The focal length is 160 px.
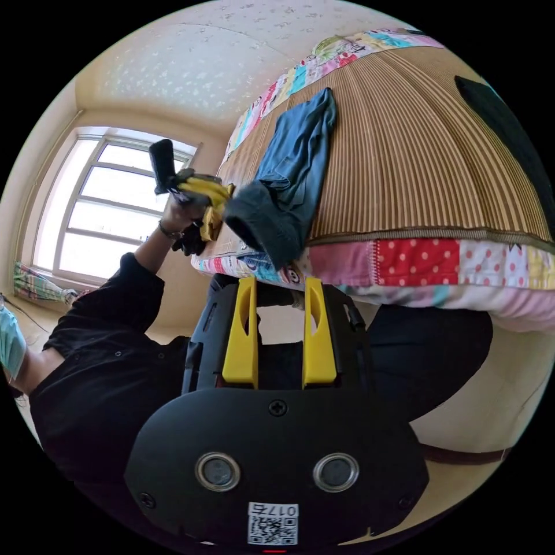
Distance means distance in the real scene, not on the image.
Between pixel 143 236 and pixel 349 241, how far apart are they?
184.5 centimetres

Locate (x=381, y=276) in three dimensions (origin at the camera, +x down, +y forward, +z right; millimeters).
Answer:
(-10, 173, 126)

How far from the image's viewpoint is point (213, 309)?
0.088 metres

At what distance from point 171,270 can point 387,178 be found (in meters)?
1.705

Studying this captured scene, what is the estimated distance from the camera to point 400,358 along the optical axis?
0.465 feet

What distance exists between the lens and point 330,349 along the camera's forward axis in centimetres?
7.0

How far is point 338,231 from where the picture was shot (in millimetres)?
210

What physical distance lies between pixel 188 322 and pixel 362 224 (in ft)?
5.775

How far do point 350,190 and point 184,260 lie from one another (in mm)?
1635

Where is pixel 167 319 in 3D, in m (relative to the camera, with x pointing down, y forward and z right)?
(0.347, 1.379, -1.111)

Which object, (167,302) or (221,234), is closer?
(221,234)

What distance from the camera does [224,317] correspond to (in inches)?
3.31

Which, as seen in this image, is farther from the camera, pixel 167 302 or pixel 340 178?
pixel 167 302

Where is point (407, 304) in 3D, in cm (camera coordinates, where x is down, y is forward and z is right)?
(2.7, 17.8, 17.5)

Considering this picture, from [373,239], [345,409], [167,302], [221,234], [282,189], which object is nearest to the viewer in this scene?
[345,409]

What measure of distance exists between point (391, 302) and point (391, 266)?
0.073 meters

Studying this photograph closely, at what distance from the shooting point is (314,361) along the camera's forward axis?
6.5 centimetres

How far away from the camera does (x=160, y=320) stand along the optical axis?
4.388 feet

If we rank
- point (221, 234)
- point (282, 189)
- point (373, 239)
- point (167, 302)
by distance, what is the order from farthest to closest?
point (167, 302) → point (221, 234) → point (282, 189) → point (373, 239)

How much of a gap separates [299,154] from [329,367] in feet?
1.280

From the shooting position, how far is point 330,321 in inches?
3.25

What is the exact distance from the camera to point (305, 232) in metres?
0.259

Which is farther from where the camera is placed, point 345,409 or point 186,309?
point 186,309
